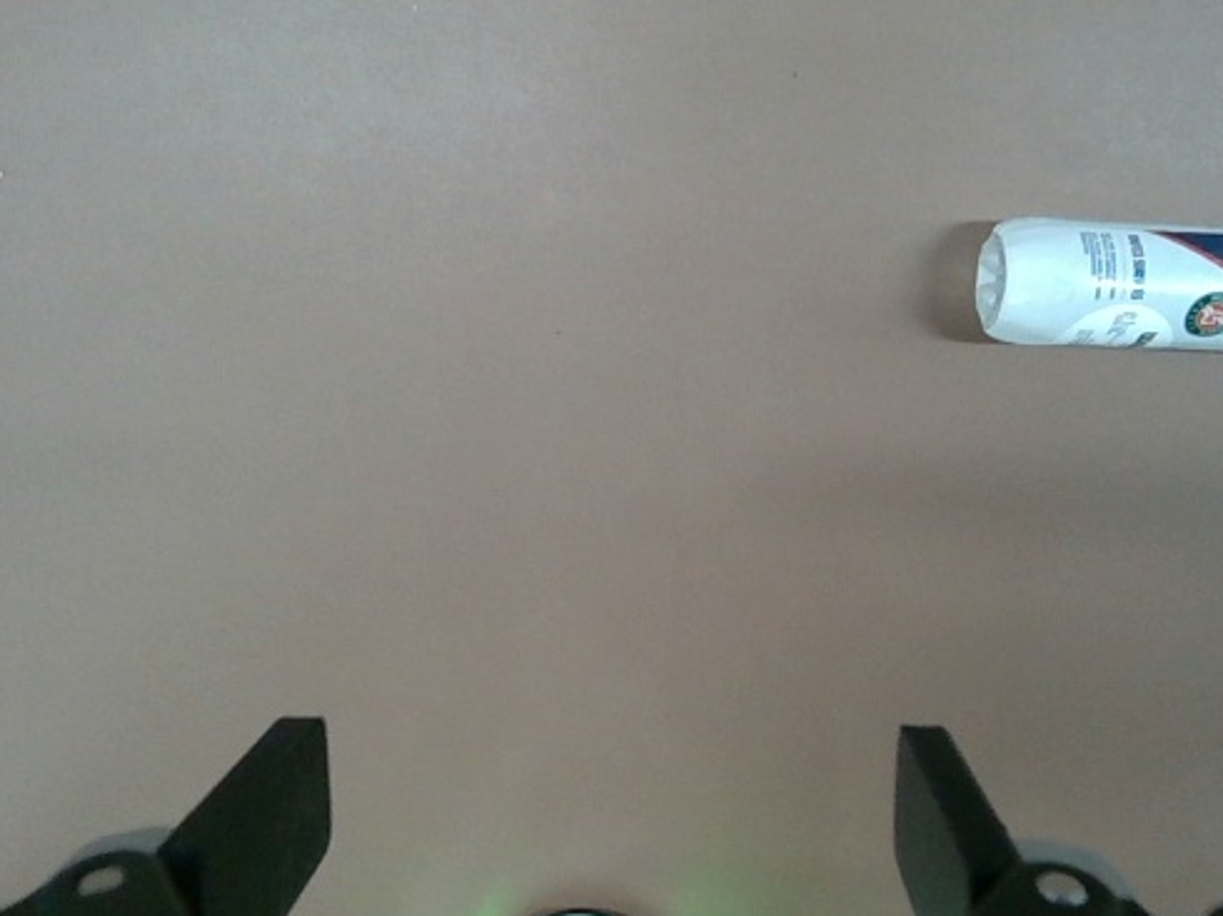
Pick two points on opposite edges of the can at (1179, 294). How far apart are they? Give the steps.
Real span ≈ 7.0 cm
Edge pixels: (1177, 349), (1183, 227)
Span in pixels = √((1183 - 1177)² + (349 - 227)²) = 122 px
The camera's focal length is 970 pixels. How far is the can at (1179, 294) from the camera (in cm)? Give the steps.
Distance from the camera = focal length · real span / span in pixels = 970 · 7.0 / 122 = 55.7 cm
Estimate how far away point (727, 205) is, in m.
0.608
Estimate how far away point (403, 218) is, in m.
0.613
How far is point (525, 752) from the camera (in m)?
0.699
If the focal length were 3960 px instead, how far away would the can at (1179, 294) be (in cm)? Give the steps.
Distance from the camera = focal length · real span / span in pixels = 3960 · 7.0 / 122 = 227.2 cm
